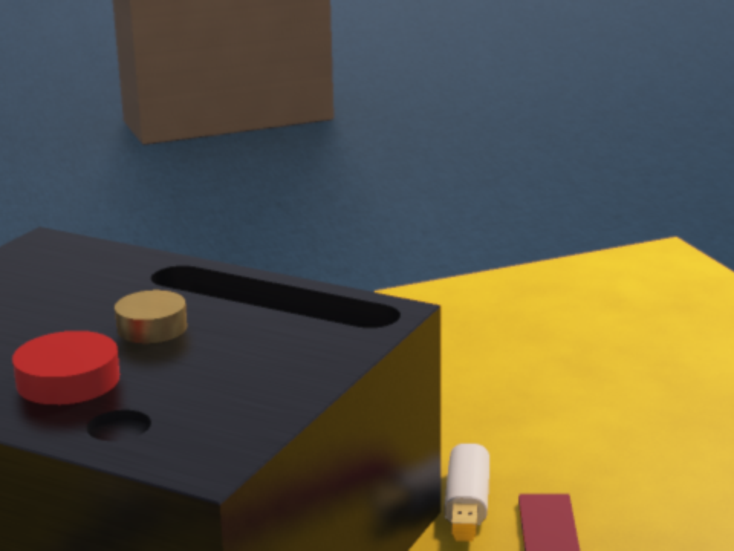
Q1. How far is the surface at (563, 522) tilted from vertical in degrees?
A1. 90

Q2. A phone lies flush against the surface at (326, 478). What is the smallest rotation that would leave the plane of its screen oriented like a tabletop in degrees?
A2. 90

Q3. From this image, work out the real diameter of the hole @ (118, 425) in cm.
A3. 1.8

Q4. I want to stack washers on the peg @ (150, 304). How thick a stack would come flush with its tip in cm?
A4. 0.8

